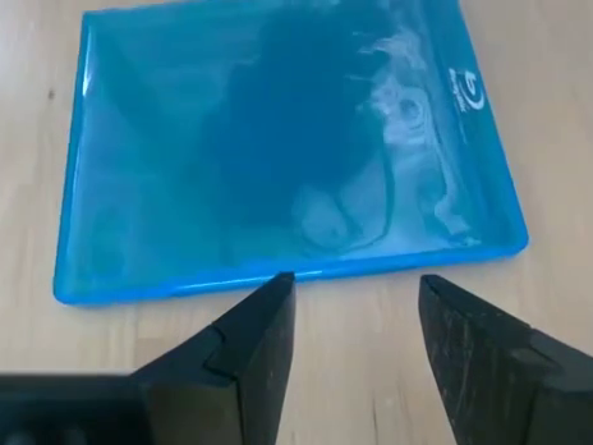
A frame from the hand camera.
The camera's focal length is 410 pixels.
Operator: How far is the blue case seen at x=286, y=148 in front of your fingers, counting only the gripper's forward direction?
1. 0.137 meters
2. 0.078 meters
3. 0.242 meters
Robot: 2
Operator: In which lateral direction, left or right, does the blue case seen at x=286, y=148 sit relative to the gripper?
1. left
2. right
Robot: 1
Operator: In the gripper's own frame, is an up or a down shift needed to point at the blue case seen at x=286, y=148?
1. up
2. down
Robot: 1
